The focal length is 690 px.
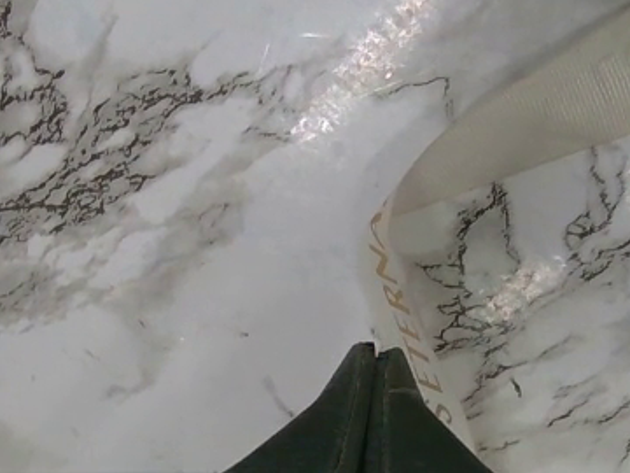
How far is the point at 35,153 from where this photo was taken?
0.20 metres

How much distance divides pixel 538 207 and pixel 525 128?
2.0 cm

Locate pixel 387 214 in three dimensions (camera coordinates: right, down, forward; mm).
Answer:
(18, -5, 171)

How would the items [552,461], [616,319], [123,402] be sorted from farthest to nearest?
[123,402], [552,461], [616,319]

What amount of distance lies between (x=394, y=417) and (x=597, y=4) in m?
0.10

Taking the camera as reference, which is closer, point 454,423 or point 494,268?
point 494,268

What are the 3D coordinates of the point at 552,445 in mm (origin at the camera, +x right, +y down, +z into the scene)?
(66, 59, 182)

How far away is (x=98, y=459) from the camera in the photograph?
0.24 m

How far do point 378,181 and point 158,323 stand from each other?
82 mm

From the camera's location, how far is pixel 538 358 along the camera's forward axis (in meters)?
0.17

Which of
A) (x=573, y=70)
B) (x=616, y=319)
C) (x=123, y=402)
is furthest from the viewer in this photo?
(x=123, y=402)

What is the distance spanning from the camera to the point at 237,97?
0.562 ft

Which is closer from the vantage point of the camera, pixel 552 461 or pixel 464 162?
pixel 464 162

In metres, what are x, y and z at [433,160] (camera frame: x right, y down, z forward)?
(0.028, -0.018, 0.161)

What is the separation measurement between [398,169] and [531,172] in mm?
32

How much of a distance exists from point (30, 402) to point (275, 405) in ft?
0.29

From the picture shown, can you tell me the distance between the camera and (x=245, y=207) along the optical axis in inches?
7.20

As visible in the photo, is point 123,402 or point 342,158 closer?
point 342,158

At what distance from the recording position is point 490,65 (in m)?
0.15

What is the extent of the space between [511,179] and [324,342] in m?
0.07

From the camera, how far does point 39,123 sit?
0.19m

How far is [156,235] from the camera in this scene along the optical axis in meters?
0.20

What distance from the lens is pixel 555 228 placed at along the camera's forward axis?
0.520ft
